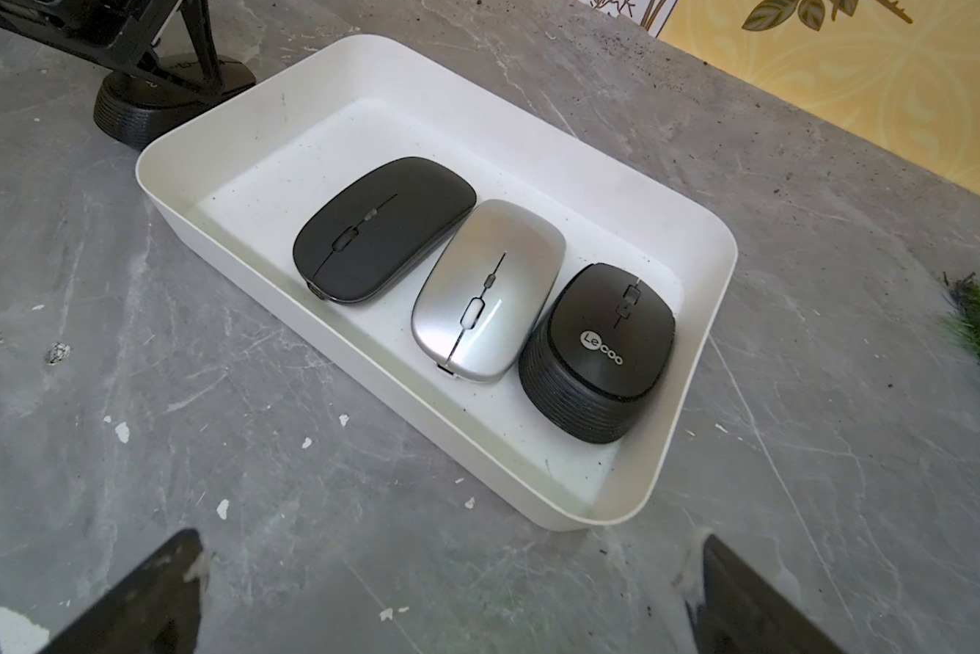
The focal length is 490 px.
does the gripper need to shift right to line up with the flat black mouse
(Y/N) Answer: N
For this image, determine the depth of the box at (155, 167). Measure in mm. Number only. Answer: 258
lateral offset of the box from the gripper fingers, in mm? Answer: 144 left
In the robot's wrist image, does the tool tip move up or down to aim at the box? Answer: up
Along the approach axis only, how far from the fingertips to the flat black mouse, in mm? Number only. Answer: 188
